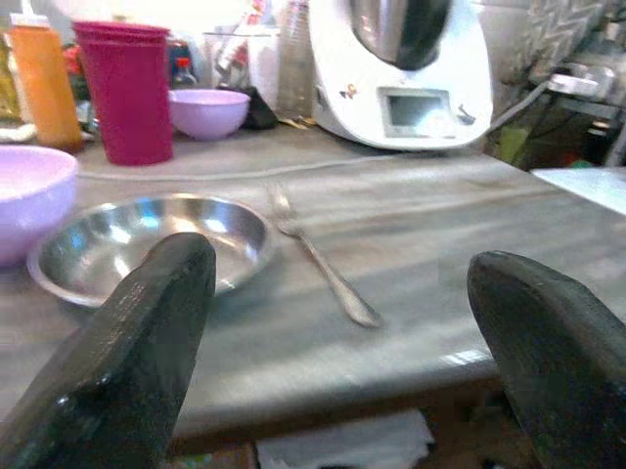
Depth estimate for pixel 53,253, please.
The z-distance from the camera to pixel 53,253 is 26.2 cm.
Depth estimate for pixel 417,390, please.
The z-distance from the camera to pixel 417,390 is 22.2 cm.
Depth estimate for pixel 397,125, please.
The z-distance from the camera to pixel 397,125 is 57.7 cm.
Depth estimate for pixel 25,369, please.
The z-distance from the camera to pixel 25,369 is 20.4 cm.
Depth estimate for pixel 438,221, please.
The z-distance from the camera to pixel 438,221 is 39.5 cm.
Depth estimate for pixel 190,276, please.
The z-distance from the camera to pixel 190,276 is 8.3 cm.
